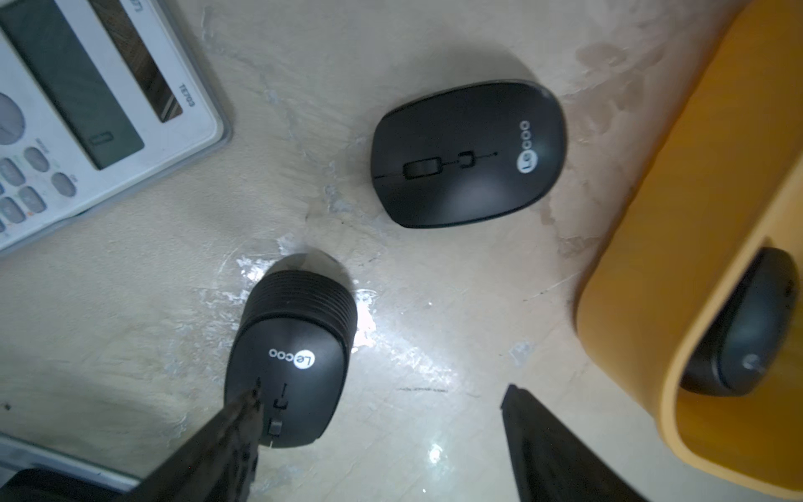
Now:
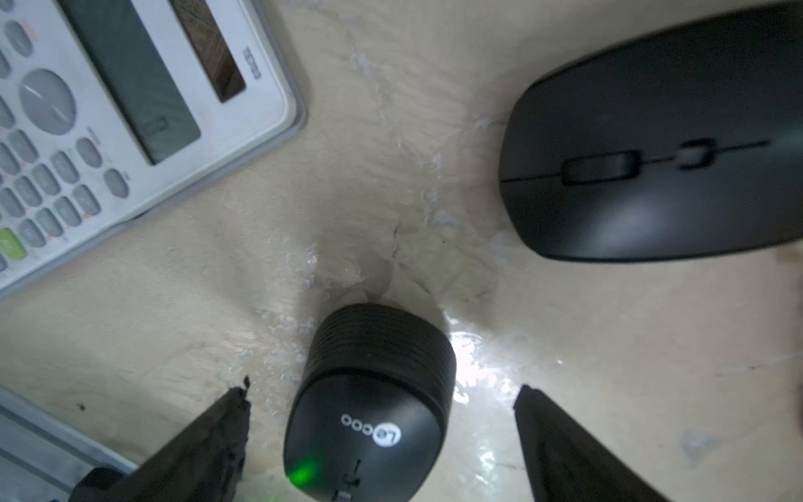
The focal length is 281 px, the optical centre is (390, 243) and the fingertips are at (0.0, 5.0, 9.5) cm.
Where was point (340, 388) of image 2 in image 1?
[267, 330]
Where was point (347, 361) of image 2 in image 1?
[272, 309]
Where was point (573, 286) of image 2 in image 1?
[431, 248]
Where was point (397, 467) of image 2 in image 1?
[314, 385]
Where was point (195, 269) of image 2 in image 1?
[135, 258]
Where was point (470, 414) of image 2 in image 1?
[374, 352]
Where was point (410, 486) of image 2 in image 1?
[328, 405]
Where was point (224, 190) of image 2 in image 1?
[163, 190]
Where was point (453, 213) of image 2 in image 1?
[347, 202]
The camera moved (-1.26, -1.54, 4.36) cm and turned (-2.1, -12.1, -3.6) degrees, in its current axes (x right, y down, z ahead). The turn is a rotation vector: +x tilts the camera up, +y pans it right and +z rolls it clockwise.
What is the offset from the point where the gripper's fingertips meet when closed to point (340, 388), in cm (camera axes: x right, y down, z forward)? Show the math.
Same point in image 1: (267, 330)
Lens distortion: small
Without the rotation = (267, 330) rotated by (2.1, 12.1, 3.6) degrees = (329, 308)
Disparity in y = 308 - 388 = -80 px
Pixels from centre = 308 - 243 = 65 px
Depth = (focal length · move down - pixels from centre · move ahead) / disparity = (281 · (-1.54) - 65 · 4.36) / (-80) = (-432.74 - 283.4) / (-80) = -716.14 / (-80) = 9.0 cm
Right of the camera ≈ -1.6 cm
Down from the camera ≈ 4.3 cm
From the fingertips = (right, down, depth) - fingertips = (-1.6, 4.3, 9.0) - (0.0, 5.0, 9.5) = (-1.6, -0.7, -0.5) cm
Between the fingers? yes
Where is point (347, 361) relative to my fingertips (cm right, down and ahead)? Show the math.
Same point in image 1: (272, 309)
Lens distortion: small
Without the rotation = (272, 309) rotated by (2.1, 12.1, 3.6) degrees = (334, 289)
Disparity in y = 289 - 361 = -72 px
Pixels from centre = 289 - 243 = 46 px
Depth = (focal length · move down - pixels from centre · move ahead) / disparity = (281 · (-1.54) - 46 · 4.36) / (-72) = (-432.74 - 200.56) / (-72) = -633.3 / (-72) = 8.8 cm
Right of the camera ≈ -1.3 cm
Down from the camera ≈ 3.5 cm
From the fingertips = (right, down, depth) - fingertips = (-1.3, 3.5, 8.8) - (0.0, 5.0, 9.5) = (-1.3, -1.5, -0.7) cm
Between the fingers? maybe
